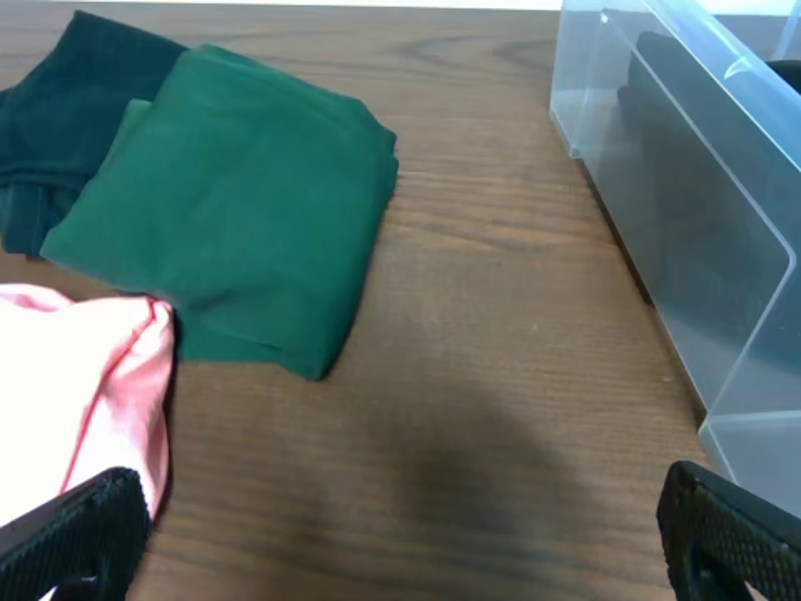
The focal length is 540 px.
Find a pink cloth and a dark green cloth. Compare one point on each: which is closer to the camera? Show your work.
Pink cloth: at (9, 376), depth ≈ 20.1 cm
Dark green cloth: at (224, 217), depth ≈ 23.8 cm
Compare the depths: 20.1 < 23.8
Closer: pink cloth
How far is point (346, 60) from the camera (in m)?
0.467
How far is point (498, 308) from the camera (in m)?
0.283
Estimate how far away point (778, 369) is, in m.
0.177
